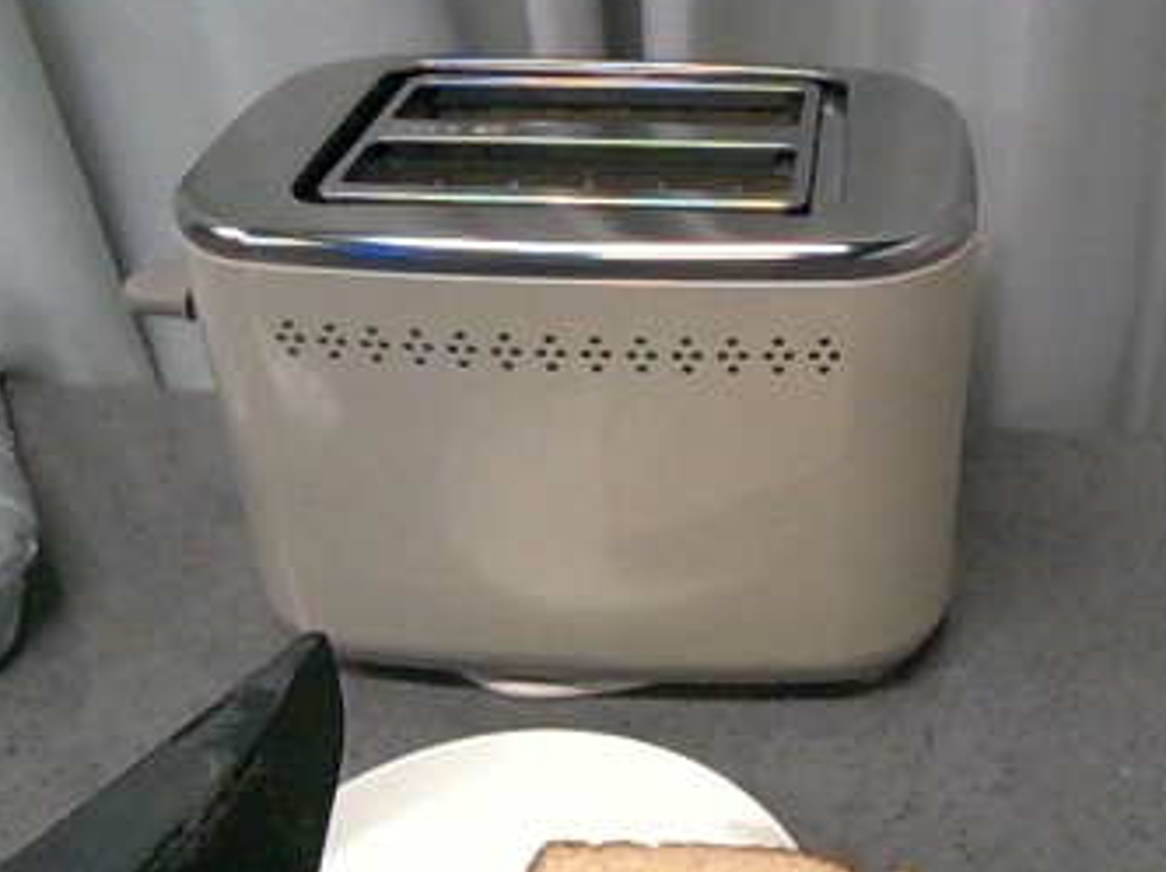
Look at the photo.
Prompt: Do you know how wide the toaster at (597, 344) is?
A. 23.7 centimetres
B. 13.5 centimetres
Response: A.

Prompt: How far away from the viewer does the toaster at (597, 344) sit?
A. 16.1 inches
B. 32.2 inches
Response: A.

